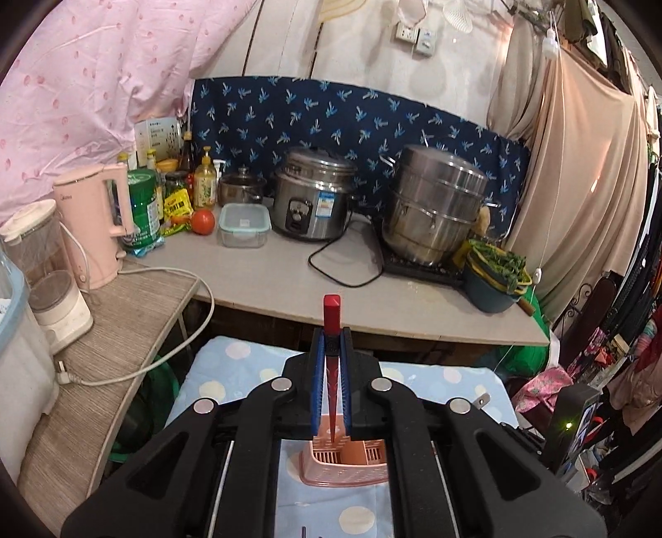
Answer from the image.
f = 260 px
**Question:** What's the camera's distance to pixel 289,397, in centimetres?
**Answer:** 7.5 cm, roughly.

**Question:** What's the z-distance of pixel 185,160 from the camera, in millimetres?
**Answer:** 741 mm.

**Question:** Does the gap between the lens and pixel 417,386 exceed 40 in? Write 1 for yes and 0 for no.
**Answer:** 0

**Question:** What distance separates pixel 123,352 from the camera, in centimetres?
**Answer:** The camera is 29.4 cm from pixel 123,352.

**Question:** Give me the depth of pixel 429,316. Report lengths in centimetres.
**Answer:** Maybe 60.2 cm.

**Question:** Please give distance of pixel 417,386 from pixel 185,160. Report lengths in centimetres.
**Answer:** Approximately 97.6 cm.

